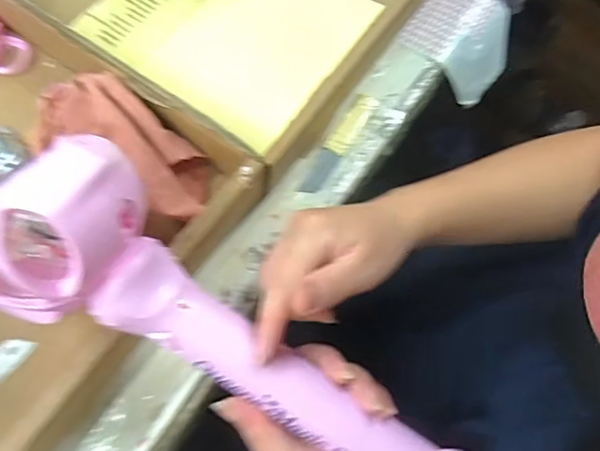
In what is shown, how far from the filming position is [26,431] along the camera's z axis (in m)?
0.31

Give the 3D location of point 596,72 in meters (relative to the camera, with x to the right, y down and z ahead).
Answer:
(0.469, -0.246, 0.859)

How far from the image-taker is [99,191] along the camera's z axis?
27.0 cm

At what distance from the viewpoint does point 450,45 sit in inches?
20.14

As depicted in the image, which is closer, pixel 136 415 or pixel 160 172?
pixel 160 172

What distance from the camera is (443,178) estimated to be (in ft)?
1.31

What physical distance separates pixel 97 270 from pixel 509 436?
0.24 m

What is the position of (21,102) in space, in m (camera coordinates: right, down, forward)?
(-0.242, -0.107, 0.450)

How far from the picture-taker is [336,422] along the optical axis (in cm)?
33.4

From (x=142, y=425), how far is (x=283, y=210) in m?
0.21

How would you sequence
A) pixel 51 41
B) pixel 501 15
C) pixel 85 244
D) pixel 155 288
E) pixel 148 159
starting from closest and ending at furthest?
pixel 85 244 < pixel 155 288 < pixel 148 159 < pixel 51 41 < pixel 501 15

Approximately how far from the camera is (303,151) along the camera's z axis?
17.99 inches

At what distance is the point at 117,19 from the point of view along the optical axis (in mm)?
483

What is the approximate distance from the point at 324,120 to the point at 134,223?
207 millimetres

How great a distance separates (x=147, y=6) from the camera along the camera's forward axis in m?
0.49

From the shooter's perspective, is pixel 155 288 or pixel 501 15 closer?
pixel 155 288

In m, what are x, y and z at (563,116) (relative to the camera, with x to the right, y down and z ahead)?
(0.480, -0.204, 0.999)

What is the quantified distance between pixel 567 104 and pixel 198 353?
0.90m

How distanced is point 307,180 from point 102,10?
25.4 centimetres

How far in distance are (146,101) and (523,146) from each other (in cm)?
28.8

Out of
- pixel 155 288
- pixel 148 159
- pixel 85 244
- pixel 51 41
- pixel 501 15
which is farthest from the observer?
pixel 501 15

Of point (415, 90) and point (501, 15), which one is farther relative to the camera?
point (501, 15)

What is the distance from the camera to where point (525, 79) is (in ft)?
3.26
